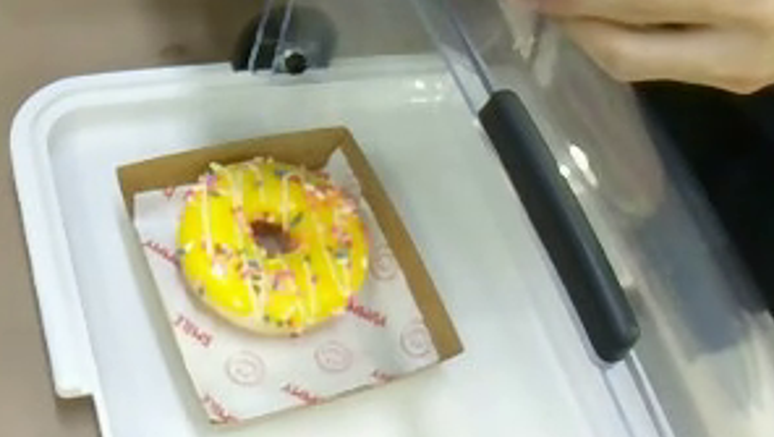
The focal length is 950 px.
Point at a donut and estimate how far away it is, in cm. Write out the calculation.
Pixel: (275, 244)
Edge pixels: (176, 245), (367, 245)
Size in the image = 367 - 176 = 191 px
Actual size ≈ 9.4 cm
Distance from the camera = focal length × actual size / size in the image = 950 × 9.4 / 191 = 46.8 cm
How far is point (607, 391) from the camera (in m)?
0.469
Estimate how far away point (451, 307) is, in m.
0.480
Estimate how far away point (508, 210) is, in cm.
52.1
